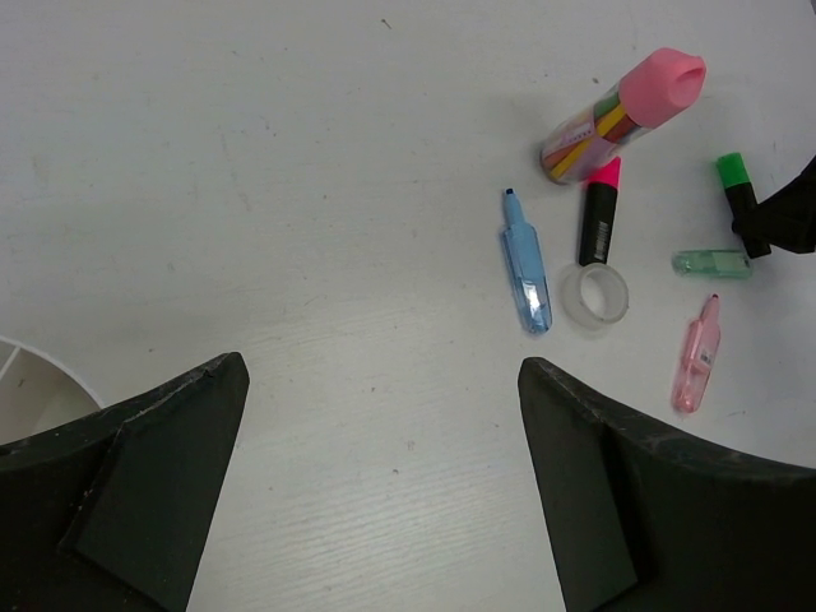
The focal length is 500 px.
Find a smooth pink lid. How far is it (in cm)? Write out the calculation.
Position in the image: (664, 83)
Opposite edges: (644, 61), (682, 108)
Size in the image = sqrt((682 - 644)**2 + (108 - 61)**2) = 60 px
True size ~ 3.9 cm
Depth = focal length * true size / size in the image = 500 * 3.9 / 60 = 32.5 cm
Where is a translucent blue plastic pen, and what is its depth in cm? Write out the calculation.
Position in the image: (519, 241)
Opposite edges: (507, 189), (541, 333)
Size in the image = sqrt((541 - 507)**2 + (333 - 189)**2) = 148 px
True size ~ 11.7 cm
Depth = focal length * true size / size in the image = 500 * 11.7 / 148 = 39.5 cm
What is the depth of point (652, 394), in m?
0.410
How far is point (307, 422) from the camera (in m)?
0.317
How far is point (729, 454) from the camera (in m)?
0.078
